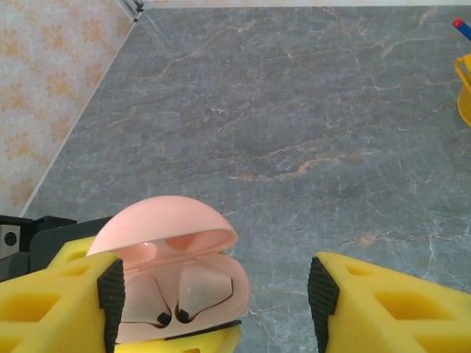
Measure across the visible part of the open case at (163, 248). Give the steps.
True size ≈ 4.2 cm
Opposite edges: (149, 198), (187, 333)
Size in pixels = √((187 − 149)² + (333 − 198)²) = 140 px
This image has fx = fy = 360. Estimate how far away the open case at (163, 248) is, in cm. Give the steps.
Depth = focal length × true size ÷ size in pixels = 360 × 4.2 ÷ 140 = 10.8 cm
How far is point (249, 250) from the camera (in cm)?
43.1
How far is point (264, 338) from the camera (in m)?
0.378
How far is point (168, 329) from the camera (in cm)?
10.7
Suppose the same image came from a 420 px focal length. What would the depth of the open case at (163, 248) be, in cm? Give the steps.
Depth = focal length × true size ÷ size in pixels = 420 × 4.2 ÷ 140 = 12.6 cm
